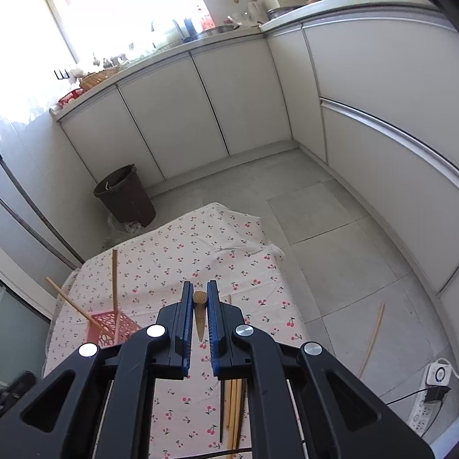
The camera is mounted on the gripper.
<question>Determine the physical width of the brown bin.</question>
<answer>21.9 cm</answer>
